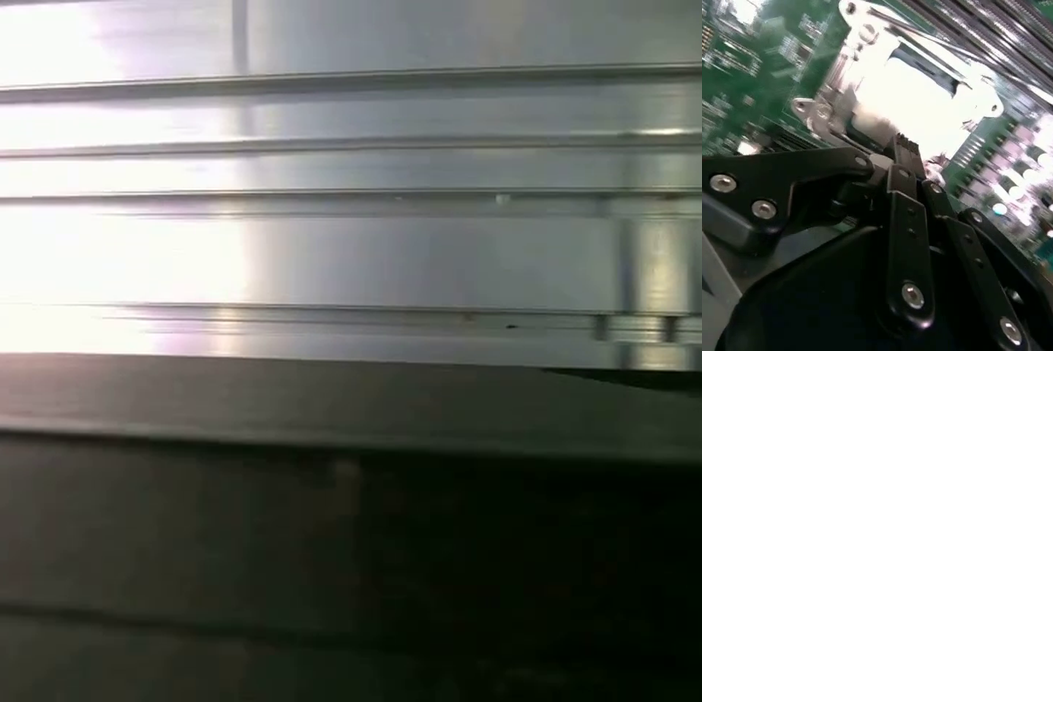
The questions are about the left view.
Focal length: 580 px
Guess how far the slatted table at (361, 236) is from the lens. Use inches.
6.6 in
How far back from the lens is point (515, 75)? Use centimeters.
15.6 cm
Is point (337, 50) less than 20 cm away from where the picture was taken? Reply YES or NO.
YES
